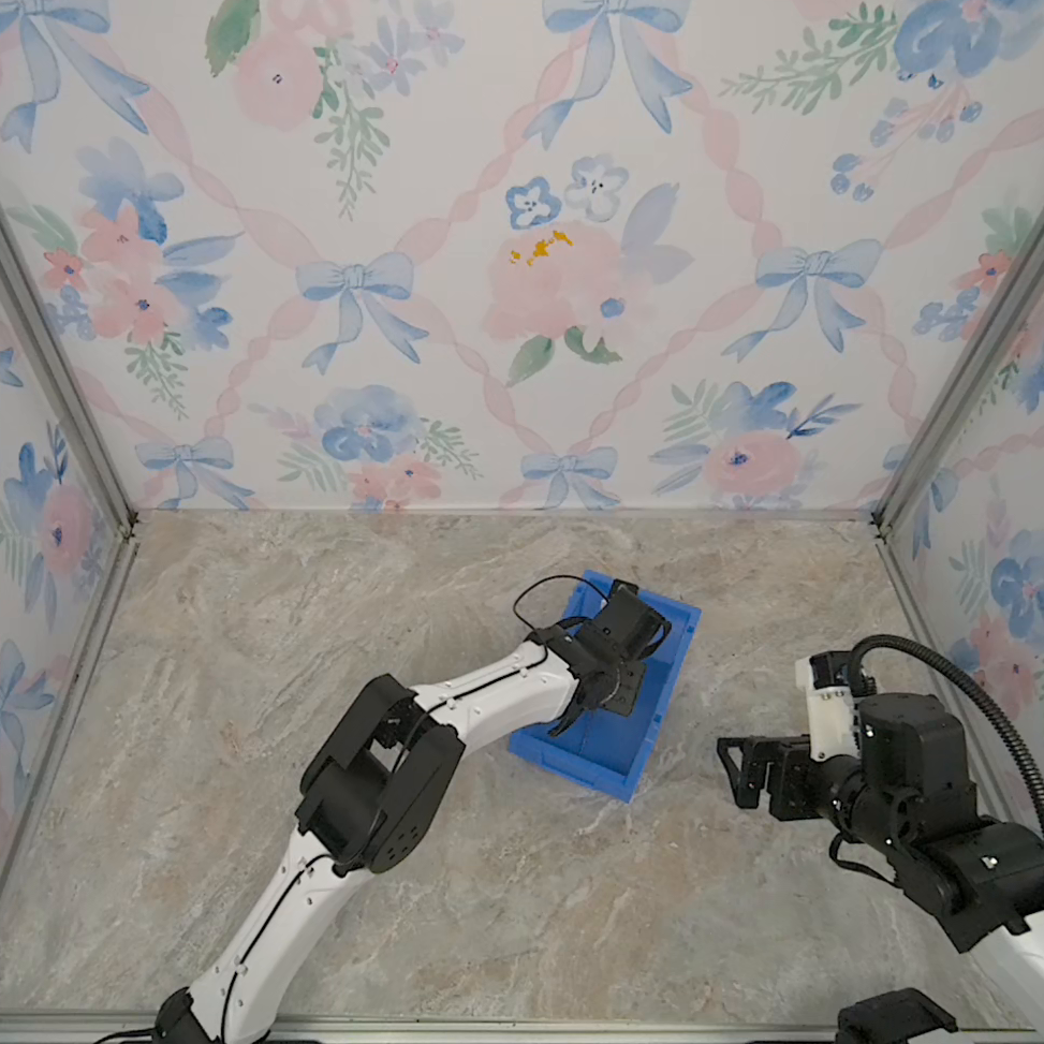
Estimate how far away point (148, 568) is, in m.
1.164
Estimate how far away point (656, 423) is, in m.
1.131
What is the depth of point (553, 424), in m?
1.133
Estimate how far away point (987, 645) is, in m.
1.042
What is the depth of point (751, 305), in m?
0.997
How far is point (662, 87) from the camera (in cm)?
81.8
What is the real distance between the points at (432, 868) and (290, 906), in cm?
29.1
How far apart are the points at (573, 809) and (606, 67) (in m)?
0.788
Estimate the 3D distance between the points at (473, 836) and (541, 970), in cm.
15.9
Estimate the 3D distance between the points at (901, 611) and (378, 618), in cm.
72.9
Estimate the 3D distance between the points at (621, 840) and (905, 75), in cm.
84.8
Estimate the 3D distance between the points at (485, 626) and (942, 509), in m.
0.674
